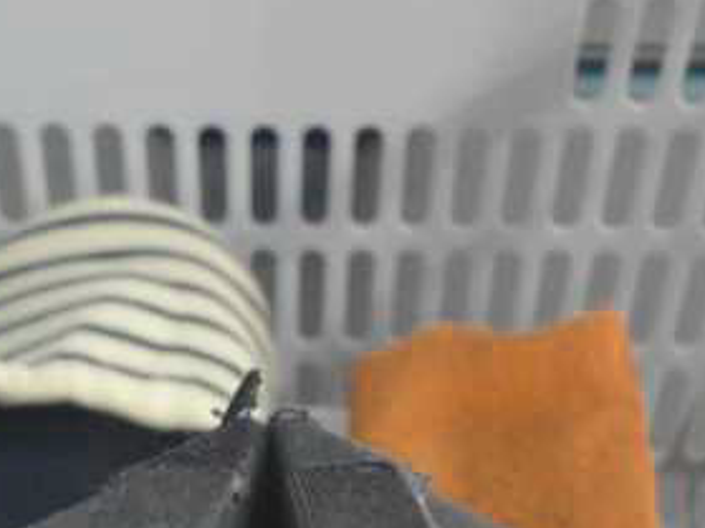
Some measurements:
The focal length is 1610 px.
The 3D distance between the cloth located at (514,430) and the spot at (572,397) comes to 1.7 cm.
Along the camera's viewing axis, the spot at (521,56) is 39.5 cm out.
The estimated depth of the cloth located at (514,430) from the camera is 40.8 cm.
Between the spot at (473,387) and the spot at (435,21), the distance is 9.5 cm.
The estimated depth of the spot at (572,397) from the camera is 41.2 cm.
